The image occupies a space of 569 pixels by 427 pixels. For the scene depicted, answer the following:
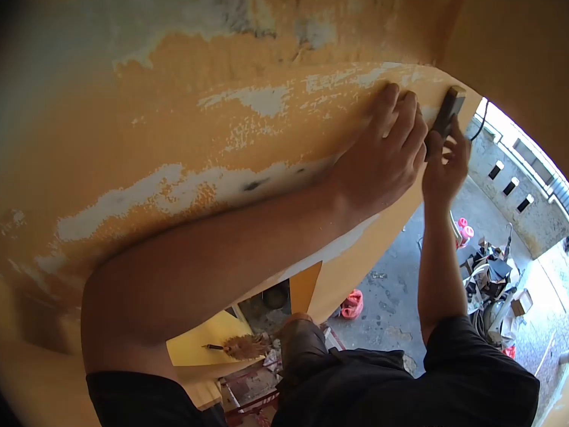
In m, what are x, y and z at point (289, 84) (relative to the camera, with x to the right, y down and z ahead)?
(0.002, -0.085, 0.137)

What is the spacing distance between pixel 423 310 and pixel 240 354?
3.101 ft

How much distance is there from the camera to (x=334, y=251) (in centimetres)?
45.6

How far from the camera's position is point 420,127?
0.188m

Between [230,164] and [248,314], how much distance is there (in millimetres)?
2727

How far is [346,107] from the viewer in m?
0.177

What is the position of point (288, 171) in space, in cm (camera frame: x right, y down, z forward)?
(0.3, -3.8, 20.7)

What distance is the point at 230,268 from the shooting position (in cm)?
16.6

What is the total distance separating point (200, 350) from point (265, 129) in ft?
2.478

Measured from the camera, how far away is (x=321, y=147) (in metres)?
0.201

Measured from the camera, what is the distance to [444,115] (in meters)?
0.244

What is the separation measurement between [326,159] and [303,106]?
0.237ft

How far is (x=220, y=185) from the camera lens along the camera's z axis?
177mm

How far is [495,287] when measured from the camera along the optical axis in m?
1.707

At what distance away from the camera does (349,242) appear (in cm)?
45.8

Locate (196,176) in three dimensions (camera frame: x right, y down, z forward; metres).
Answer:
(-0.064, -0.026, 0.159)
